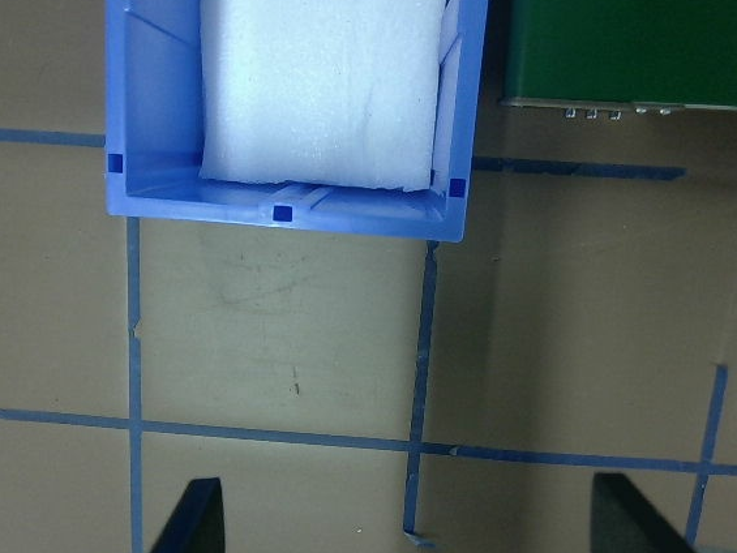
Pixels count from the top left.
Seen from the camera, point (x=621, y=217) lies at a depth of 0.468 m.
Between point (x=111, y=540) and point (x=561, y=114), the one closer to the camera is point (x=561, y=114).
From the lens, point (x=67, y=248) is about 0.486 m away.
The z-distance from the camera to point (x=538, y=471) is 0.513 m.
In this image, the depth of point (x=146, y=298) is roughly 0.493 m.
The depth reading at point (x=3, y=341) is 0.505 m.
